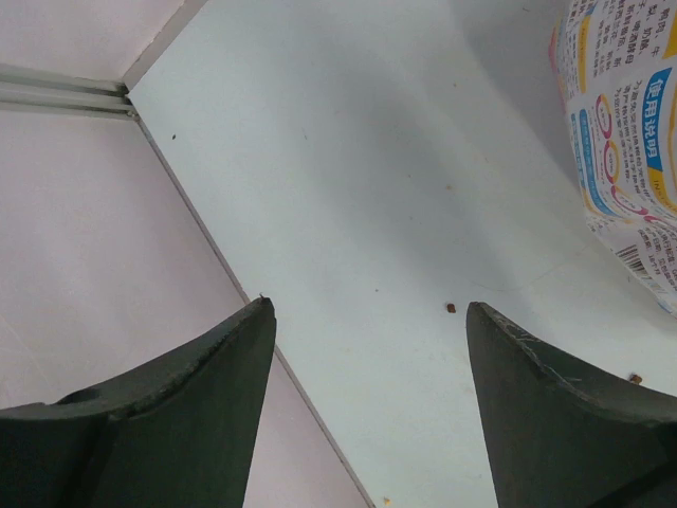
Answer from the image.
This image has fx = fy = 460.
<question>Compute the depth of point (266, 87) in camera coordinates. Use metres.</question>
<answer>0.456</answer>
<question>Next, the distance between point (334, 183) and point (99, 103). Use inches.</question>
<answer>11.8</answer>
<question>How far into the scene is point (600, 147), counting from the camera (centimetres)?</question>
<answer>19.1</answer>
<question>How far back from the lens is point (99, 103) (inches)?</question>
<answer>21.1</answer>
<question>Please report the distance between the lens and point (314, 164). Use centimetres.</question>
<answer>44.9</answer>
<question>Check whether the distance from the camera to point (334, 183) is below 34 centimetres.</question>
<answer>No</answer>
